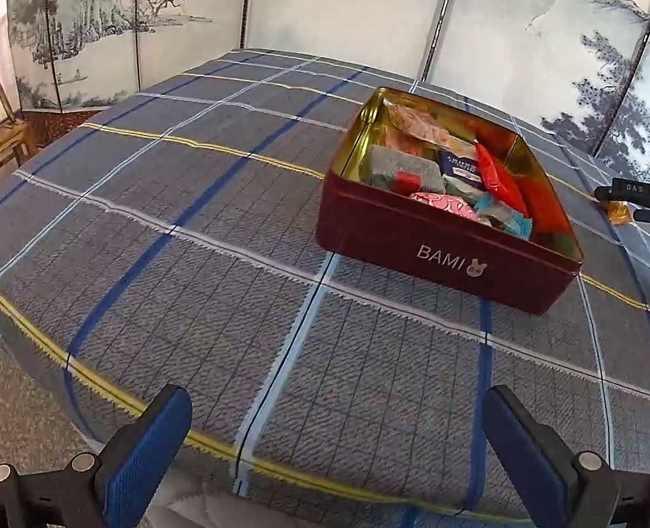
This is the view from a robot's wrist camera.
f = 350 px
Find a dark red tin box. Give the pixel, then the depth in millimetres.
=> (x=428, y=250), 200 millimeters
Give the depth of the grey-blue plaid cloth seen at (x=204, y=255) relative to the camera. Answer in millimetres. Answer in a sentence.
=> The grey-blue plaid cloth seen at (x=204, y=255) sits about 203 millimeters away.
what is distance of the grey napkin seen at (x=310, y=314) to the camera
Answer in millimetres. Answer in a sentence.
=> I don't see a grey napkin.
